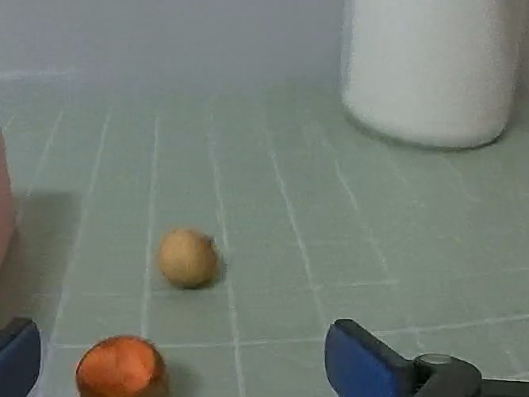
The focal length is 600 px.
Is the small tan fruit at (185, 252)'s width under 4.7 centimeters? yes
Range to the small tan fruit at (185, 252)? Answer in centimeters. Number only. 25.5
